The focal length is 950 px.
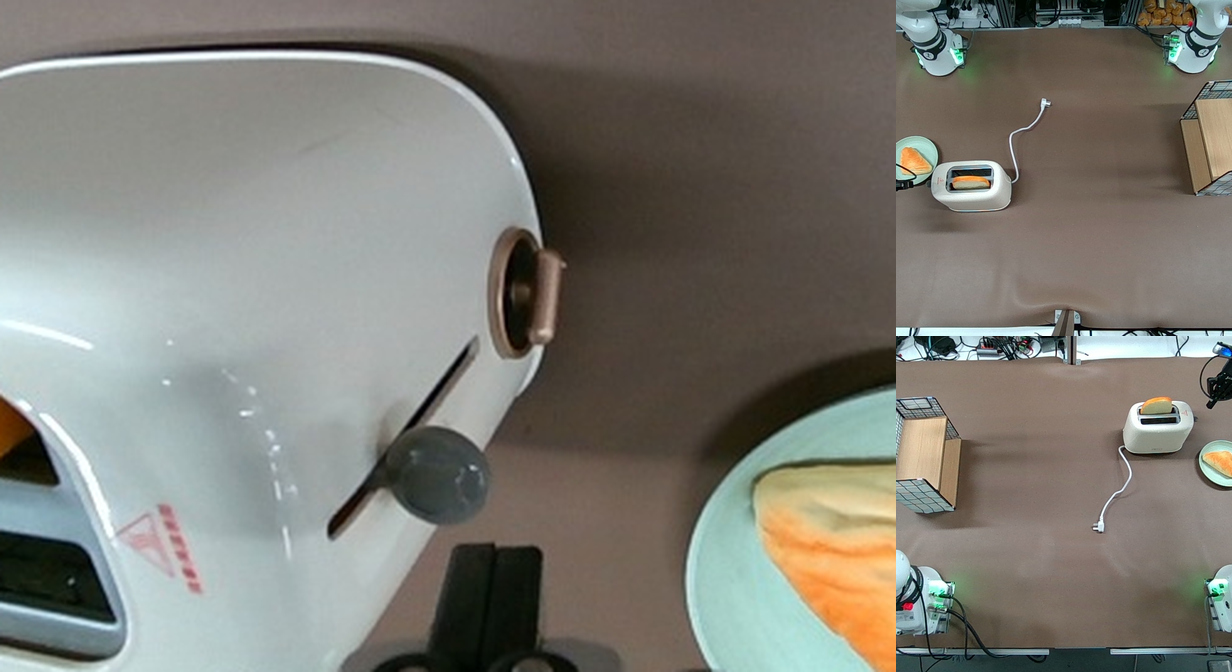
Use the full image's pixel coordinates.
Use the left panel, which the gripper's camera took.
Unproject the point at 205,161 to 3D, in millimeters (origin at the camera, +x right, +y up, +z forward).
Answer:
(-57, 42, 230)

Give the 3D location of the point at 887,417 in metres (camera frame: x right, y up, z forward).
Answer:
(0.140, -0.026, 0.291)

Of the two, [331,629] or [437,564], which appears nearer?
[331,629]

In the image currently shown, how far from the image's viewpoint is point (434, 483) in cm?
21.3

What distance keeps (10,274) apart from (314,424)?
0.066m

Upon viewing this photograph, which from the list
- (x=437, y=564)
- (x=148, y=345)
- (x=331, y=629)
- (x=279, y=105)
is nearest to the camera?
(x=148, y=345)

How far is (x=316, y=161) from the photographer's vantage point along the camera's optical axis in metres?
0.235

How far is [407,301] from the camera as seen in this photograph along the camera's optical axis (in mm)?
233

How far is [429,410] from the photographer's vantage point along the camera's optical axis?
24.3 centimetres

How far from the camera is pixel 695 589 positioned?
34.7 cm

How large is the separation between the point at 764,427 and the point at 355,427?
6.85 inches

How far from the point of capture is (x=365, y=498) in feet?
0.710

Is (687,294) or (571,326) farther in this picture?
(571,326)

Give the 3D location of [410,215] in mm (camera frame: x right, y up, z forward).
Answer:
(-9, 31, 243)

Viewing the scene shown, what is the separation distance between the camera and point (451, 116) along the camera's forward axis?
10.78 inches

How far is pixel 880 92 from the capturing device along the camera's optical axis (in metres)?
0.254

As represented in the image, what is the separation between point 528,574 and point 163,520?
0.092 metres

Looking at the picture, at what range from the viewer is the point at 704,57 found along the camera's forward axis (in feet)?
0.881

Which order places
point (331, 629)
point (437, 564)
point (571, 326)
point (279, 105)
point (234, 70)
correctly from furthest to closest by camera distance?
point (437, 564) > point (571, 326) > point (234, 70) > point (279, 105) > point (331, 629)

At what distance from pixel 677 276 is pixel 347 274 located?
0.440 ft

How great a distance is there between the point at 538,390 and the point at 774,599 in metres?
0.119

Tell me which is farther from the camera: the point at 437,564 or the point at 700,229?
the point at 437,564

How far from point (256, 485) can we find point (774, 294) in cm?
18.1
